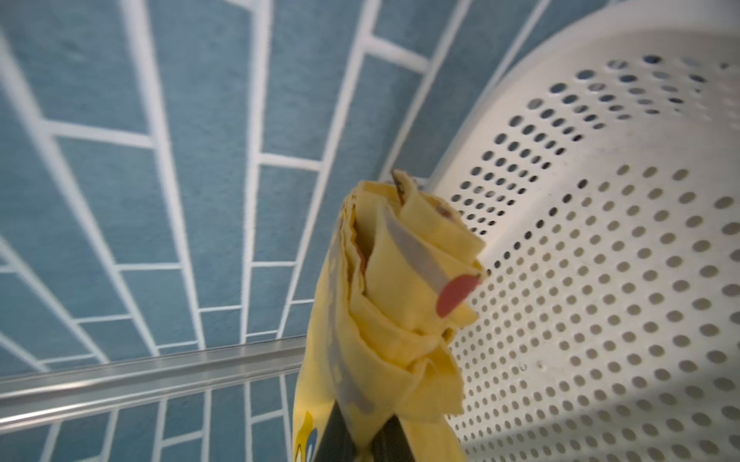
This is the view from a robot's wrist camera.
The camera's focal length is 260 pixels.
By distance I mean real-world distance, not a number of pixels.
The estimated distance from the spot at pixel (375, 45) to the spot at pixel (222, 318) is 25.5 centimetres.
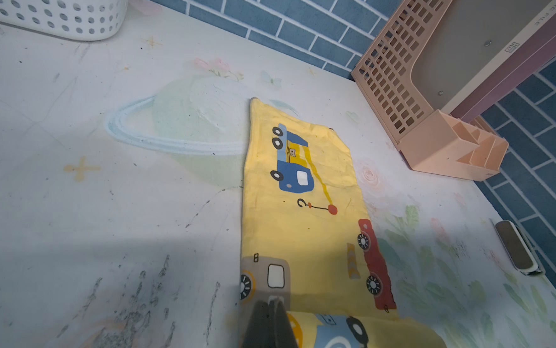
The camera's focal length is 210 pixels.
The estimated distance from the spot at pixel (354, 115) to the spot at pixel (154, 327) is 46.3 centimetres.
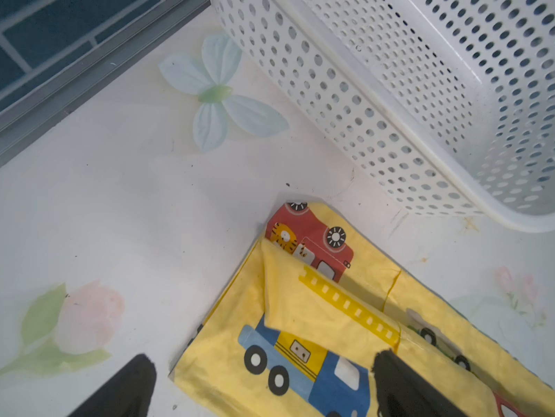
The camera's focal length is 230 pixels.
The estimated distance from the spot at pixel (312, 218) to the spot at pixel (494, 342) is 23.3 centimetres.
